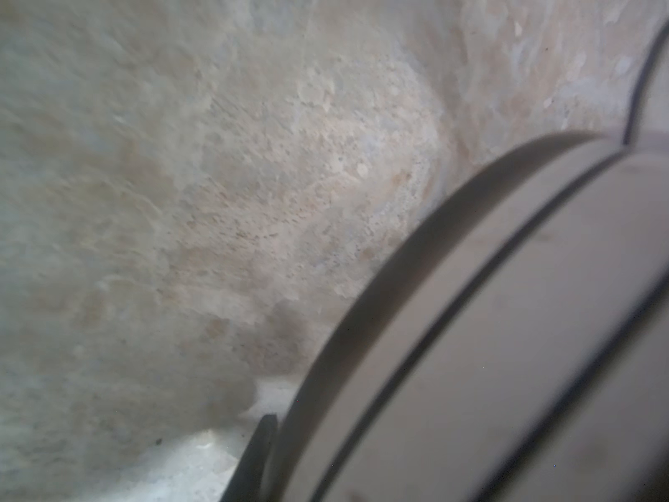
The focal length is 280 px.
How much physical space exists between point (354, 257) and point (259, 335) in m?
0.05

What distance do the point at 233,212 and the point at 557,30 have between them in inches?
8.55

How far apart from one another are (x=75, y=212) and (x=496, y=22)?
188mm

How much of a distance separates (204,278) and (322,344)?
55 millimetres

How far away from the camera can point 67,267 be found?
6.1 centimetres

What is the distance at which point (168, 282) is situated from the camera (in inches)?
2.94

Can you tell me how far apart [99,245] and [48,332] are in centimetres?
2.3

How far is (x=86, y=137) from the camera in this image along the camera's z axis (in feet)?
0.20

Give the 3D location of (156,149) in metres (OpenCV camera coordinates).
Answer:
(-0.047, -0.025, 0.069)

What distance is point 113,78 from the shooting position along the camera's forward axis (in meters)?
0.06

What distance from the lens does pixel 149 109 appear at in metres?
0.07

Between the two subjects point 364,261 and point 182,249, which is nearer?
point 182,249

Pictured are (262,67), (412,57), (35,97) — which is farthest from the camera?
(412,57)

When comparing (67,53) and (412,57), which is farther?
(412,57)

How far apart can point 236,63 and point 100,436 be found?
106 millimetres

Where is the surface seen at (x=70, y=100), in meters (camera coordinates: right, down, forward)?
(-0.059, -0.032, 0.058)

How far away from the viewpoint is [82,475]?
0.220 feet

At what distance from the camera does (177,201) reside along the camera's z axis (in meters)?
0.07

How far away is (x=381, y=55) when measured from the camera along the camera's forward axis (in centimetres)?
11.0

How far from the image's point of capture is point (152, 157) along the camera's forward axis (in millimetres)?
69

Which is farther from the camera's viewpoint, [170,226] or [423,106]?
[423,106]

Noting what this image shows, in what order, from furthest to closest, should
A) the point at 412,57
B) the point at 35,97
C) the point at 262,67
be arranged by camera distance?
the point at 412,57, the point at 262,67, the point at 35,97

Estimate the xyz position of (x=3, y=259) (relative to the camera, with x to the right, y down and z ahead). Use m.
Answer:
(-0.073, 0.002, 0.053)
